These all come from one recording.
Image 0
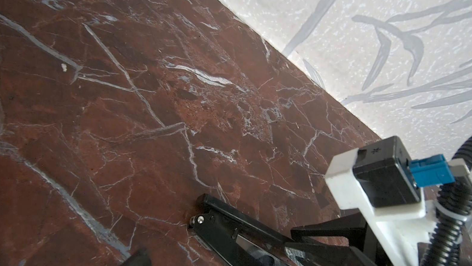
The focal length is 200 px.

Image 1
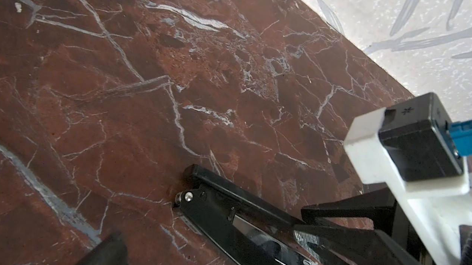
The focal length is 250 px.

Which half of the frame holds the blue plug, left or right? Right
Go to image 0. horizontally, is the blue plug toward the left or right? Right
